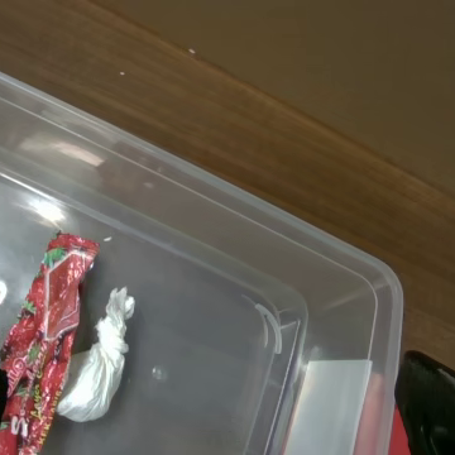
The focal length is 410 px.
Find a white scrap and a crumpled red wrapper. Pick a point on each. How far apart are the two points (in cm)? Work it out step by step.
White scrap: pixel (97, 372), depth ≈ 24.2 cm
Crumpled red wrapper: pixel (49, 321), depth ≈ 24.8 cm
Offset across the image ≈ 4.2 cm
Depth offset = 24.8 − 24.2 = 0.6 cm
Straight-line distance = √(offset across the image² + depth offset²) = √(4.2² + 0.6²) = 4.2 cm
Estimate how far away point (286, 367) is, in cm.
29.7
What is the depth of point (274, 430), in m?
0.278
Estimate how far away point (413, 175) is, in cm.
40.7
